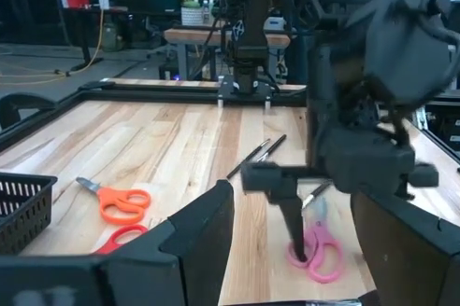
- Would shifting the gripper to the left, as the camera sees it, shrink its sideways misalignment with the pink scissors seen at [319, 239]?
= no
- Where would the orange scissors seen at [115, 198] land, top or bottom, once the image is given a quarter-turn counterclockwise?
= bottom
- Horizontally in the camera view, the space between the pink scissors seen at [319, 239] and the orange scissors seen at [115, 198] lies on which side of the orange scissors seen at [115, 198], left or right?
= right
